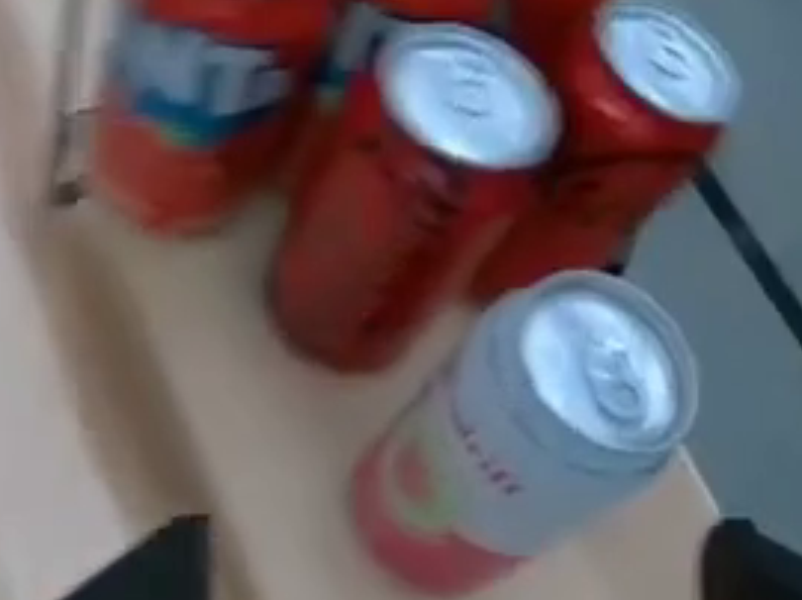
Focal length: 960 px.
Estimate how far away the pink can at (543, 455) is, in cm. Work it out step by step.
Actual size ≈ 6.2 cm
Opposite edges: (440, 365), (608, 512)
Size in pixels = √((608 - 440)² + (512 - 365)²) = 223 px
Depth = focal length × actual size / size in pixels = 960 × 6.2 / 223 = 26.7 cm
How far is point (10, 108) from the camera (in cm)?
42.8
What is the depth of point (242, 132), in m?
0.314
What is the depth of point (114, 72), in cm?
31.0
